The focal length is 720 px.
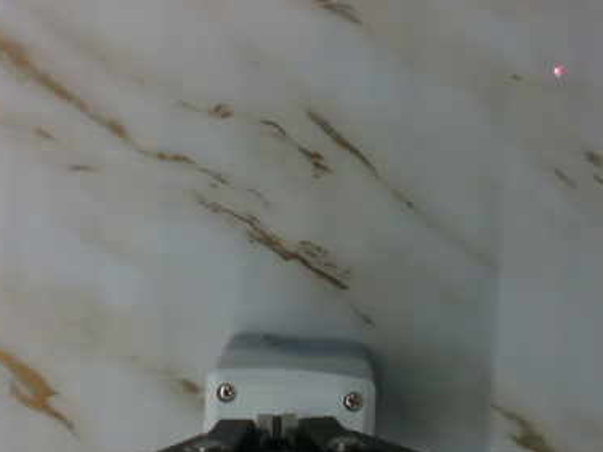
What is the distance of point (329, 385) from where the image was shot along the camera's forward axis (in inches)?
10.84

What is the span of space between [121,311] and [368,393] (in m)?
0.145

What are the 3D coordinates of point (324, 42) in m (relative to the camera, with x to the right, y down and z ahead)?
(0.011, -0.089, 0.352)

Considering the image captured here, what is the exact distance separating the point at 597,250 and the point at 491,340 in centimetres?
6.7

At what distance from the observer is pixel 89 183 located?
1.170 ft

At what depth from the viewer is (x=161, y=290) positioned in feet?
1.175

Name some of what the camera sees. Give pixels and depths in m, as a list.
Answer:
- box (289, 379): 0.279 m

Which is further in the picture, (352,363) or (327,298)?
(327,298)

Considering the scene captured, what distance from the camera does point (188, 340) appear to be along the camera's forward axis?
0.359 metres

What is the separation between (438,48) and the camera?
0.351 meters

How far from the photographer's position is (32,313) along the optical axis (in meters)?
0.360

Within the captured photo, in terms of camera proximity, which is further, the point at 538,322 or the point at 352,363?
the point at 538,322

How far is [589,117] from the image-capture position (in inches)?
13.82

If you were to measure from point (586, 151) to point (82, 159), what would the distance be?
0.803 ft

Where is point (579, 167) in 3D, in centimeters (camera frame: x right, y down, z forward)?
(13.4, -2.8, 35.2)

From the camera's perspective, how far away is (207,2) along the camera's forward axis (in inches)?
13.86

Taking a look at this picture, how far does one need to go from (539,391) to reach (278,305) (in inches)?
5.28
